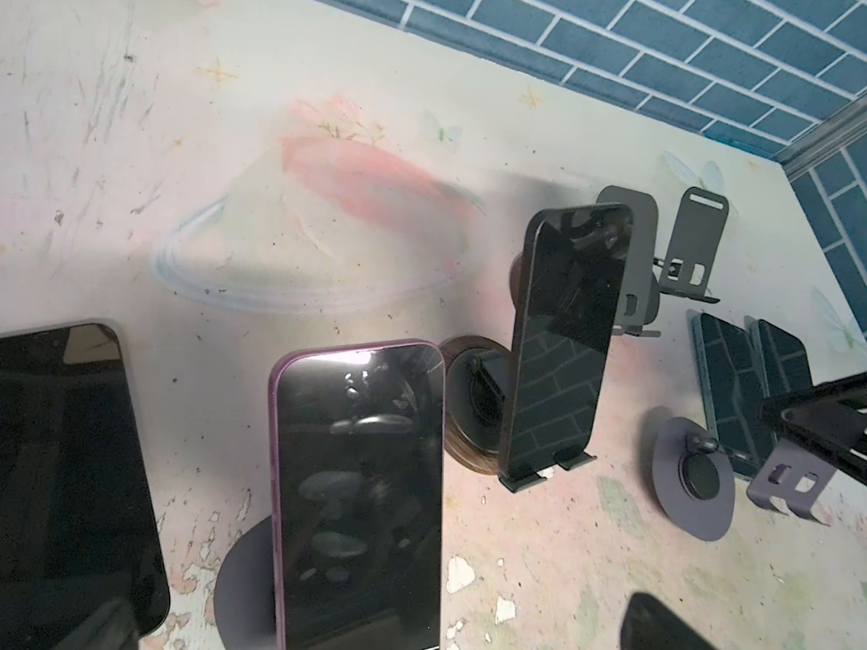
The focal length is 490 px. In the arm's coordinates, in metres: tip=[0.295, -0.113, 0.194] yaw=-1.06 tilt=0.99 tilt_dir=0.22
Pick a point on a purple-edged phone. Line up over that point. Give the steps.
Purple-edged phone: at (360, 499)
Where the gripper would land: (224, 609)
Offset right in the image ≈ 0.029 m
Offset up in the image ≈ 0.034 m
Image right, in the arm's axes = (cos(yaw), sin(yaw)) = (cos(-1.06), sin(-1.06)) = (0.489, -0.872)
Image up, in the arm's axes = (-sin(yaw), cos(yaw)) = (0.872, 0.489)
Move = offset right × image right + offset up × image up = 0.029 × (0.489, -0.872) + 0.034 × (0.872, 0.489) = (0.044, -0.009) m
Target = tip + move = (0.295, -0.113) + (0.044, -0.009) = (0.339, -0.122) m
Distance to move = √(0.044² + (-0.009)²) = 0.045 m
Already lined up (within 0.02 m)? 0.045 ≥ 0.02, so no
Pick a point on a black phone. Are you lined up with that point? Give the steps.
Black phone: at (48, 493)
Where the gripper would land: (224, 609)
Offset right in the image ≈ -0.089 m
Offset up in the image ≈ 0.048 m
Image right, in the arm's axes = (cos(yaw), sin(yaw)) = (cos(-1.06), sin(-1.06)) = (0.489, -0.872)
Image up, in the arm's axes = (-sin(yaw), cos(yaw)) = (0.872, 0.489)
Move = offset right × image right + offset up × image up = -0.089 × (0.489, -0.872) + 0.048 × (0.872, 0.489) = (-0.002, 0.101) m
Target = tip + move = (0.295, -0.113) + (-0.002, 0.101) = (0.293, -0.012) m
Distance to move = √((-0.002)² + 0.101²) = 0.101 m
Lined up (within 0.02 m)? 0.101 ≥ 0.02, so no
